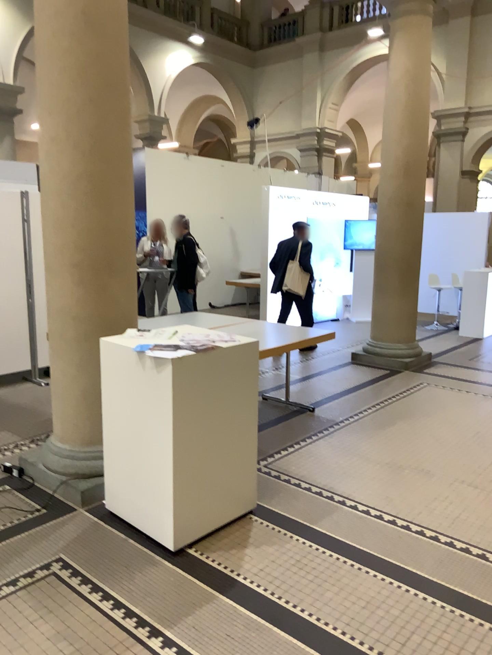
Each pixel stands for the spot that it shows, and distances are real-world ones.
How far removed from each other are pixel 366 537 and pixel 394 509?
37 centimetres

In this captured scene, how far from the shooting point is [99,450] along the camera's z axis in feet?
10.9

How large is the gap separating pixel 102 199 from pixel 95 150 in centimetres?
26

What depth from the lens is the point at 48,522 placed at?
294cm

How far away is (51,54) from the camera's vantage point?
2945 millimetres

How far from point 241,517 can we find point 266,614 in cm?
78

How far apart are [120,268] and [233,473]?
4.48ft

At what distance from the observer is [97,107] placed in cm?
300

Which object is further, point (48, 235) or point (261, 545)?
point (48, 235)

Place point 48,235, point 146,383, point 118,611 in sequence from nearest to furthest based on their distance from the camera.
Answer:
1. point 118,611
2. point 146,383
3. point 48,235

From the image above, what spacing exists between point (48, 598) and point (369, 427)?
109 inches

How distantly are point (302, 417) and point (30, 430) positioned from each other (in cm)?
216

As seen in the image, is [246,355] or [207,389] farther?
[246,355]

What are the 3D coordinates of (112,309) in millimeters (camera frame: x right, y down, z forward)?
(-801, -95, 3256)

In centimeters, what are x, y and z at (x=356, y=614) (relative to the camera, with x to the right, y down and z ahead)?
(45, 120, 226)

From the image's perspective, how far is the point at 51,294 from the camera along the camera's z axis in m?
3.22

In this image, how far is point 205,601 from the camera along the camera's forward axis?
2.33 metres

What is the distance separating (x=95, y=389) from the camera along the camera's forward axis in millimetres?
3285

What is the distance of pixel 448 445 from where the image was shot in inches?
158

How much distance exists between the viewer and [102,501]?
3125mm

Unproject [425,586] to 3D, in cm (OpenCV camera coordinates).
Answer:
(80, 117, 245)

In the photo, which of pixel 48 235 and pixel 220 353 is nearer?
pixel 220 353

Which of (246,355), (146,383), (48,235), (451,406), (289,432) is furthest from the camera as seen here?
(451,406)
